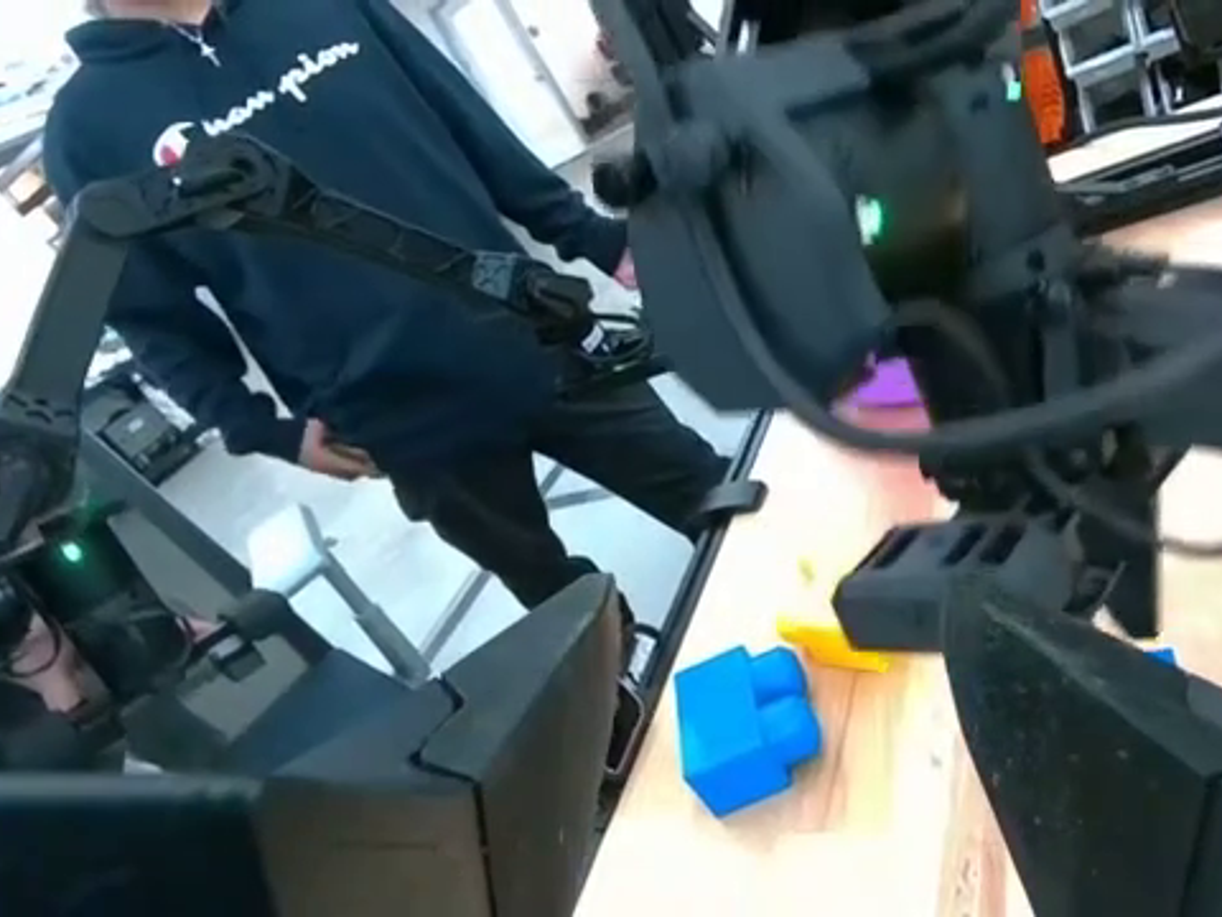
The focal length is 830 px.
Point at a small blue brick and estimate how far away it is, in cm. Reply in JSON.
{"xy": [749, 724], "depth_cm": 35.2}
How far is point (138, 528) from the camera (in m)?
1.17
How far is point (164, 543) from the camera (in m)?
1.19
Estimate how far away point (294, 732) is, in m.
1.21
